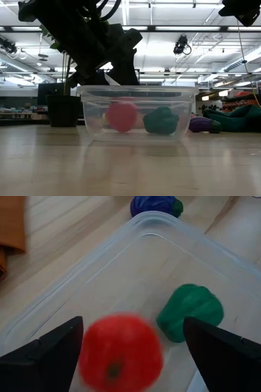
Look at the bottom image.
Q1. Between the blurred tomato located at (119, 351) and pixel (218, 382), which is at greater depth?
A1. blurred tomato located at (119, 351)

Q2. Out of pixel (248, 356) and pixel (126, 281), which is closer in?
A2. pixel (248, 356)

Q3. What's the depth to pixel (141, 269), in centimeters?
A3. 21.2

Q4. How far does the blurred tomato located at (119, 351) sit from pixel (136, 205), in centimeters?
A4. 19.2

